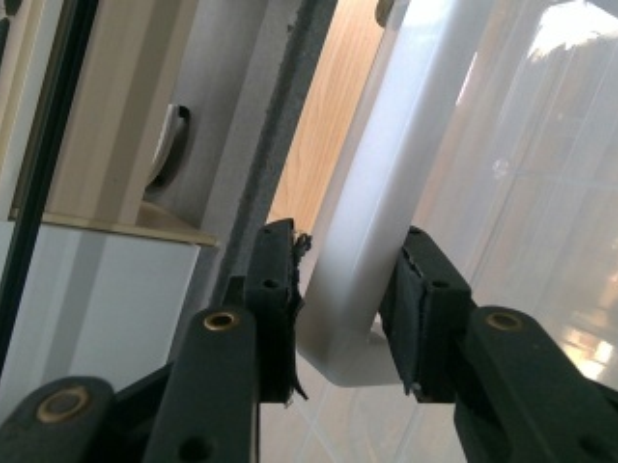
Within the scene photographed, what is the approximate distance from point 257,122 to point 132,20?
51.1 centimetres

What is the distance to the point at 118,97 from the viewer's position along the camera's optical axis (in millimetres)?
1220

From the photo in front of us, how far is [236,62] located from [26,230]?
109.4 centimetres

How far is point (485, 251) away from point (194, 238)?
4.288ft

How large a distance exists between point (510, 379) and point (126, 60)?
54.55 inches

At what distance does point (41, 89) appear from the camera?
106.3cm

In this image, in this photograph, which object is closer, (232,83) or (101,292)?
(101,292)

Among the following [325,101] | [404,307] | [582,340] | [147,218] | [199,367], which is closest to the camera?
[199,367]

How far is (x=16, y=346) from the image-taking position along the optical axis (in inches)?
47.21

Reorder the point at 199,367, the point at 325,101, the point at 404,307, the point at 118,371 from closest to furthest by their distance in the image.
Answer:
1. the point at 199,367
2. the point at 404,307
3. the point at 325,101
4. the point at 118,371

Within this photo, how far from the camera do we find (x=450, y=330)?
0.08 metres

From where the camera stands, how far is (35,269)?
1.17 meters

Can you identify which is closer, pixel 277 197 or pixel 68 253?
pixel 277 197

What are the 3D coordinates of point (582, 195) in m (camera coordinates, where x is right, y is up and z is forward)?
(0.178, 0.023, 0.277)

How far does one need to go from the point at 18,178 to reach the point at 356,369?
1.27 m

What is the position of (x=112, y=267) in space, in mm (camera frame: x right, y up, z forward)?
(-628, -115, 1322)

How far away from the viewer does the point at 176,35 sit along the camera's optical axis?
1.28 meters

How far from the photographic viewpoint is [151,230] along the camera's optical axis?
1.39 meters

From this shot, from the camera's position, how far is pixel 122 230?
1328 mm

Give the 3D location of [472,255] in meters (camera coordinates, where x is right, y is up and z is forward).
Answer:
(0.124, -0.018, 0.322)

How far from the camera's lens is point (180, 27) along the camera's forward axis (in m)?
1.29

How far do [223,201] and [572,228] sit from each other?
140.9cm

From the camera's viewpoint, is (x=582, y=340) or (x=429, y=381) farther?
(x=582, y=340)
